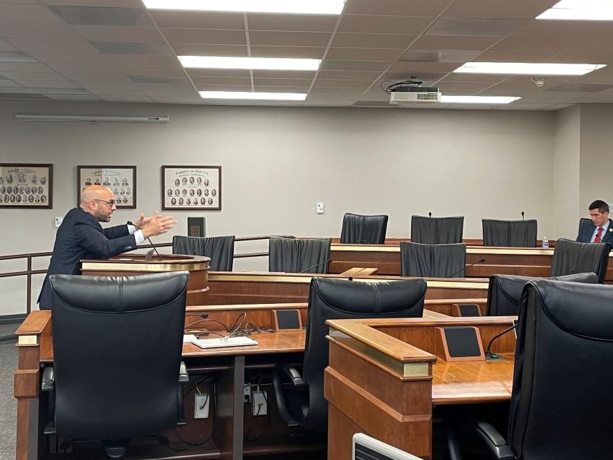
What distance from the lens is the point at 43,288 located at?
418 cm

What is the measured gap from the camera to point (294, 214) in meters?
9.22

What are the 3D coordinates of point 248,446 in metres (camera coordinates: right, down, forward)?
(-0.30, 1.14, 3.53)

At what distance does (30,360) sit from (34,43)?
3.62 m

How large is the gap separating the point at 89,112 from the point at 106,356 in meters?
6.87

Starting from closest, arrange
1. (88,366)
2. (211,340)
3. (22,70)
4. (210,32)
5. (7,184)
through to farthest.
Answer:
(88,366) → (211,340) → (210,32) → (22,70) → (7,184)

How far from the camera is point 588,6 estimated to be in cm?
454

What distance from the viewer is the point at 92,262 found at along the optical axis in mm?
4079

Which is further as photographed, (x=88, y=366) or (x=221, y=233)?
(x=221, y=233)

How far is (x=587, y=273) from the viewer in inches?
121

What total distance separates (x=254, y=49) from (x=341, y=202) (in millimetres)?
3847

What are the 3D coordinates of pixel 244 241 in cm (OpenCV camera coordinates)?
(-84, 16, 914)

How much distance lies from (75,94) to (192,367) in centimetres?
591

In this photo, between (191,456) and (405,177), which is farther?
(405,177)

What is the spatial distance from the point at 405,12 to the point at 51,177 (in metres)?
5.87

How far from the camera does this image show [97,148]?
8935mm

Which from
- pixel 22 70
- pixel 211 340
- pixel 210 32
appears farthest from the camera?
pixel 22 70

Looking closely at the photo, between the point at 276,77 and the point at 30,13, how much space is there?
9.31 feet

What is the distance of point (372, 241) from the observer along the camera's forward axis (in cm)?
739

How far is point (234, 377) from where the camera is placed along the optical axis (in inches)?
121

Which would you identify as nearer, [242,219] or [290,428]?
[290,428]

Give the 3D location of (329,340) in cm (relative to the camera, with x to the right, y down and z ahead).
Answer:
(9, 43, 263)

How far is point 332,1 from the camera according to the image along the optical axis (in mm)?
4470
